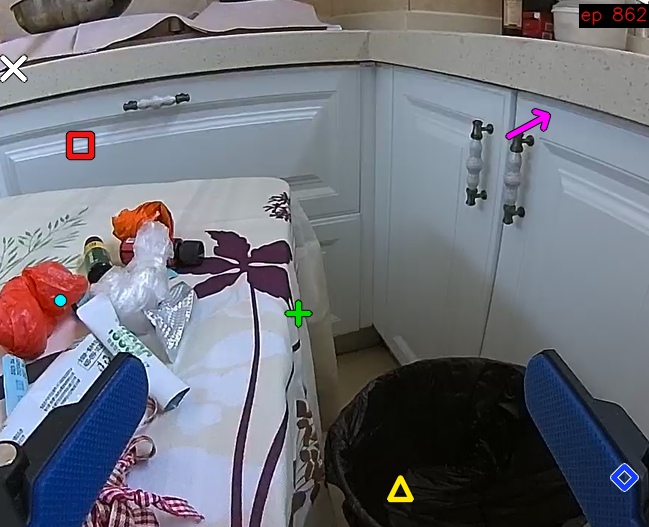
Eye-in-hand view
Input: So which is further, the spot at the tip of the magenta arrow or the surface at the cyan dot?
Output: The spot at the tip of the magenta arrow.
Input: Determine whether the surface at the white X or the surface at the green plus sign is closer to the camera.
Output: The surface at the green plus sign.
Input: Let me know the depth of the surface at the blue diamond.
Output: Approx. 6.2 cm.
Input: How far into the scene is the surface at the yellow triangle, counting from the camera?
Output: Approx. 47.5 cm.
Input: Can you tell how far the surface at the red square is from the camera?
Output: Approx. 72.4 cm.
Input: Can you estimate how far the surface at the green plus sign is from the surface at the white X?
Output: Approx. 73.7 cm.
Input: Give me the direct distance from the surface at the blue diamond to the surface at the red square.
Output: Approx. 86.1 cm.
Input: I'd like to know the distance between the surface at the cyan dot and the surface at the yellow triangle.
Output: Approx. 40.3 cm.
